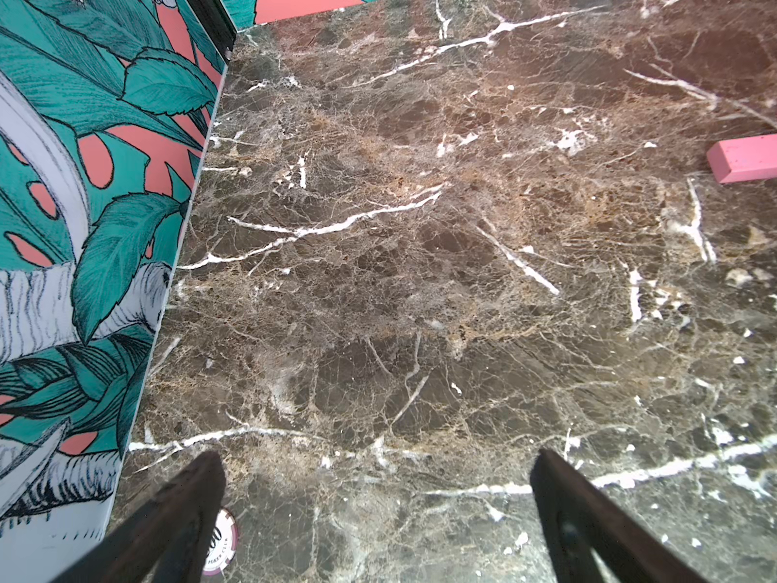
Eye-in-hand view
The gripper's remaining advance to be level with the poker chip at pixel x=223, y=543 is 7.5 centimeters.
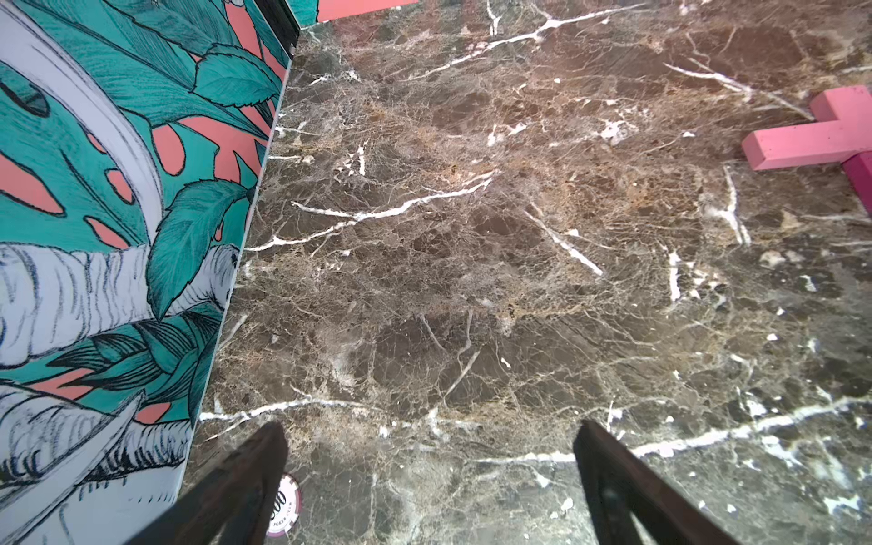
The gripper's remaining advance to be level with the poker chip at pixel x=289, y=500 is 7.8 centimeters.
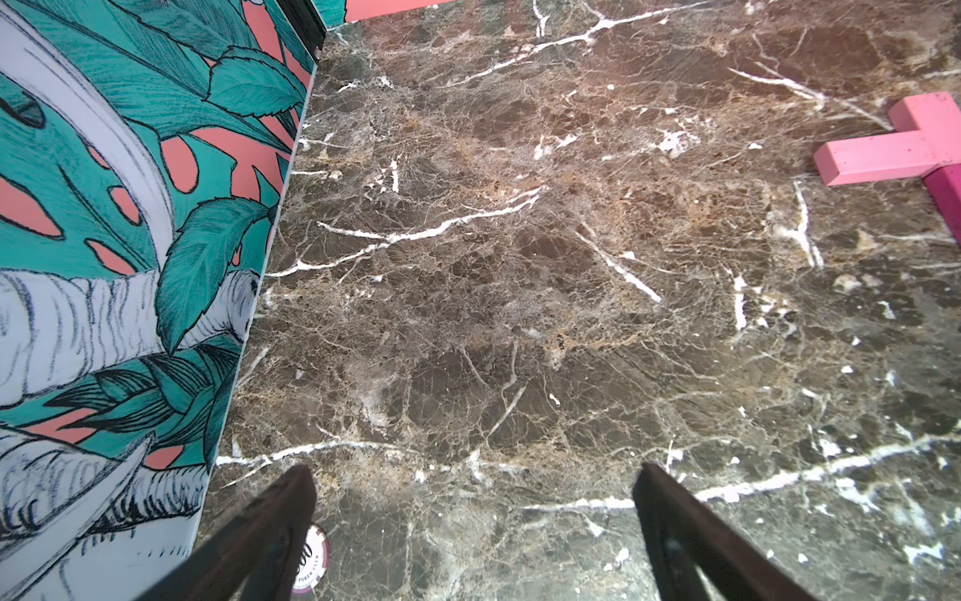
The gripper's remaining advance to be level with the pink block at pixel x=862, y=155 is 20.4 centimeters.
